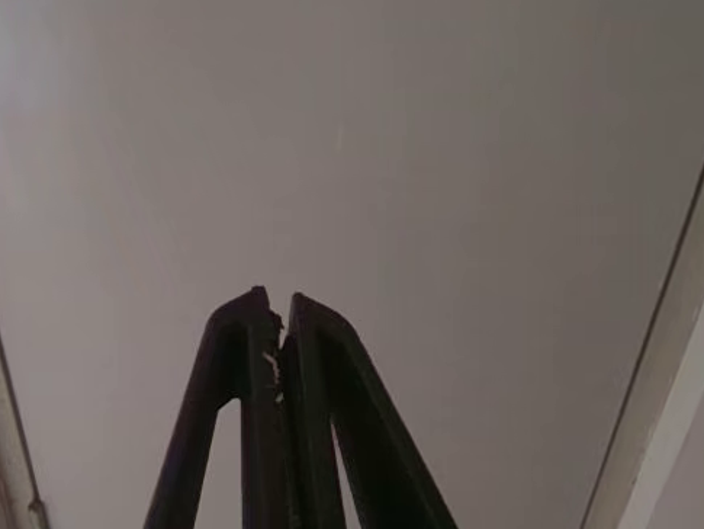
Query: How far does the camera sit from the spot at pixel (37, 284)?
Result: 96.9 cm
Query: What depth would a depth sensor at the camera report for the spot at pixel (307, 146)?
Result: 90.5 cm
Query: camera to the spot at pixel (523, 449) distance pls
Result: 118.8 cm
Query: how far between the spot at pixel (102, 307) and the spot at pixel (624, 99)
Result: 54.7 cm
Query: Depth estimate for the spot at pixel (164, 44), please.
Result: 83.2 cm
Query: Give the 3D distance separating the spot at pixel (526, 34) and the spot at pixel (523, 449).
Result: 53.6 cm
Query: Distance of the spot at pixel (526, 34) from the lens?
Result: 86.5 cm
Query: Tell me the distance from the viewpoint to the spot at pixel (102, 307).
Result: 99.4 cm
